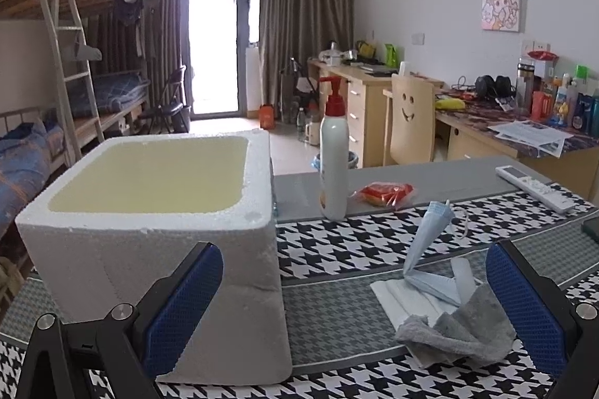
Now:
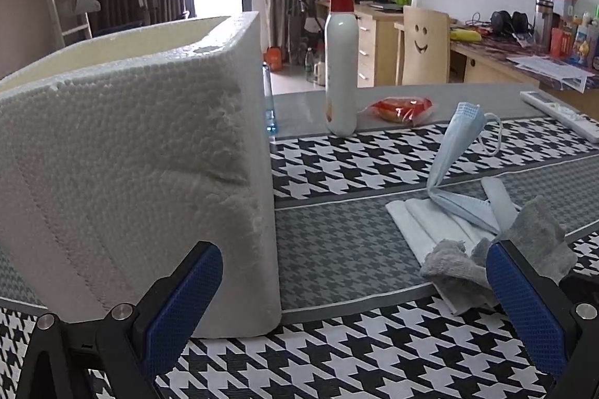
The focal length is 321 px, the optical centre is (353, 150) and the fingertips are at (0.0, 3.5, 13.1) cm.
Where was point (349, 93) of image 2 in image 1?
[340, 183]
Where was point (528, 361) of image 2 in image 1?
out of view
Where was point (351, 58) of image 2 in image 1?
[341, 156]
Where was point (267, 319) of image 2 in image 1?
[282, 372]
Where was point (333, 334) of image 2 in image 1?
[330, 382]
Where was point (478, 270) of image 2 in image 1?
[435, 338]
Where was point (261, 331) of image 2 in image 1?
[277, 380]
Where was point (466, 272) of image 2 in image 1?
[426, 339]
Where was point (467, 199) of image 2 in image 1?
[436, 278]
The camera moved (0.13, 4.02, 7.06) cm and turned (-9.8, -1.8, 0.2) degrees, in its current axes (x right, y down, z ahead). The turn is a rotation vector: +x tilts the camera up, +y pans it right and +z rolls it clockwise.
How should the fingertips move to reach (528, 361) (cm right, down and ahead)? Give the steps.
Match in image 1: out of view, so can't triangulate
Estimated depth: about 14.2 cm
Right of the camera: about 10.7 cm
Down from the camera: about 12.9 cm
Offset = (right, down, depth) - fingertips = (10.7, 12.9, 14.2) - (0.0, 3.5, 13.1) = (10.7, 9.4, 1.1) cm
Would the fingertips close on that exact spot? no
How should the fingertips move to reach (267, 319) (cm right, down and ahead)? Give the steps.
Match in image 1: (282, 372)
Lens distortion: too large to triangulate
Estimated depth: about 15.8 cm
Right of the camera: about -4.8 cm
Down from the camera: about 9.6 cm
Offset = (right, down, depth) - fingertips = (-4.8, 9.6, 15.8) - (0.0, 3.5, 13.1) = (-4.8, 6.1, 2.7) cm
Would the fingertips close on that exact spot? no
